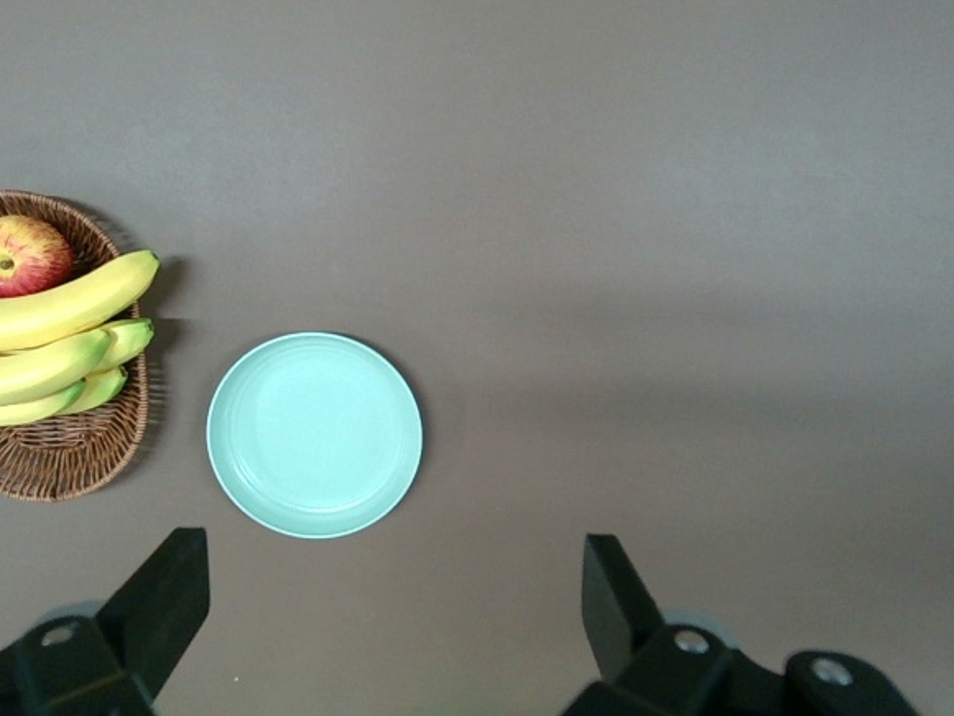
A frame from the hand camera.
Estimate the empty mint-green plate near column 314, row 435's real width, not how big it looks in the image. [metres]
0.202 metres.
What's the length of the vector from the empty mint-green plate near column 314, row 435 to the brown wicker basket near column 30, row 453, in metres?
0.269 metres.
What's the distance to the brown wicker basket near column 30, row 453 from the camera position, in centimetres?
59.8 centimetres.
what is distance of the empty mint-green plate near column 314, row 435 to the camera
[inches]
24.0 inches.
